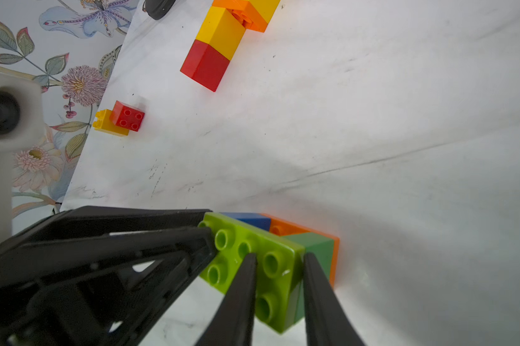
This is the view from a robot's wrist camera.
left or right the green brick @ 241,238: Left.
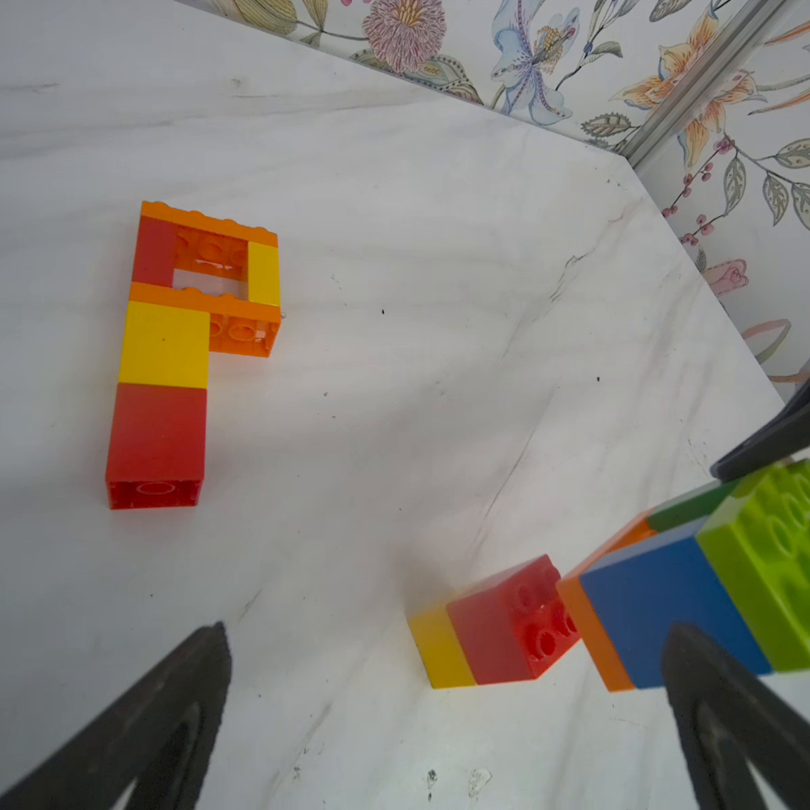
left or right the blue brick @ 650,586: Right.
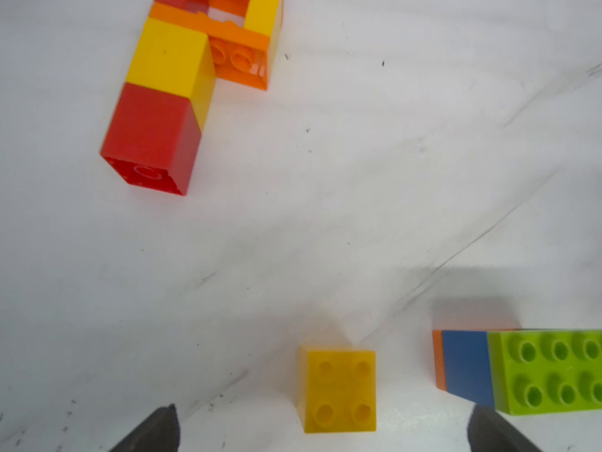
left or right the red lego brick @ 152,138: Left.
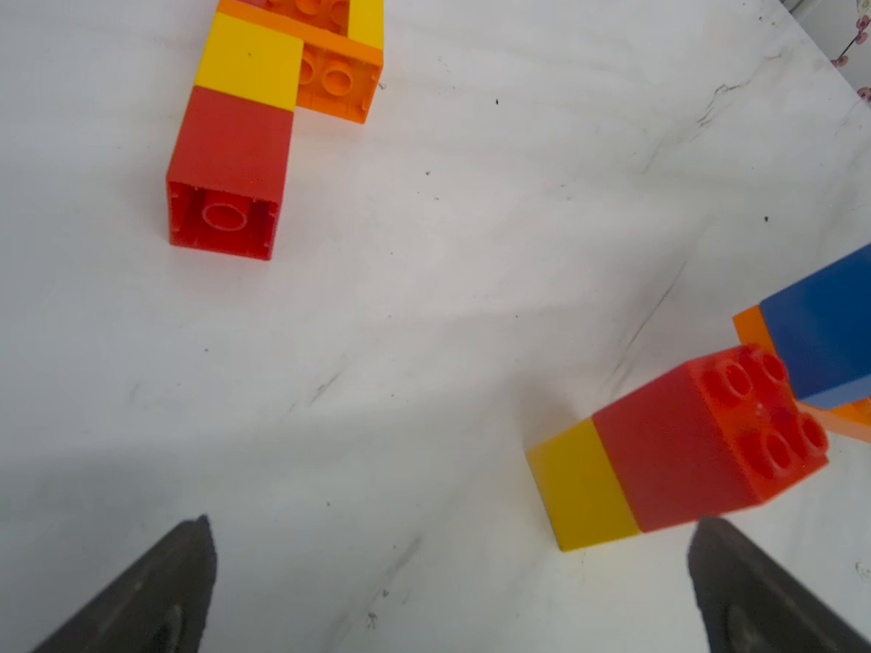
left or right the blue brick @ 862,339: Right.
